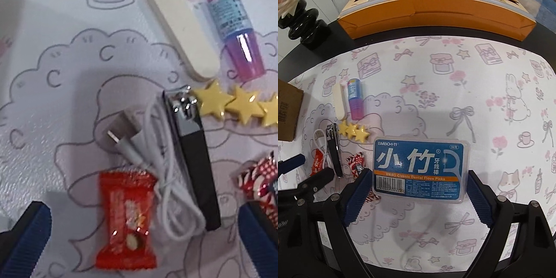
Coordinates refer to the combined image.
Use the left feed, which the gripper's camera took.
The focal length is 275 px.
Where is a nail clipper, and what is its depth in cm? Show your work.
Pixel: (194, 155)
Edge pixels: (181, 163), (209, 155)
Apparent span = √((209 − 181)² + (163 − 155)²) = 29 px
Actual span ≈ 1.4 cm
Distance = focal length × actual span / apparent span = 275 × 1.4 / 29 = 13.3 cm
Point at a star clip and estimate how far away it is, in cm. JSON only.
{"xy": [243, 106], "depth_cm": 14.1}
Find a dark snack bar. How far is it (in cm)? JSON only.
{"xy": [270, 191], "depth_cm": 13.6}
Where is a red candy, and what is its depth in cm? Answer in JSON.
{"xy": [126, 220], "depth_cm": 11.9}
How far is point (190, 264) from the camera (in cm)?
13.5
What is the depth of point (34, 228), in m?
0.097
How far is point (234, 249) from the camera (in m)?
0.140
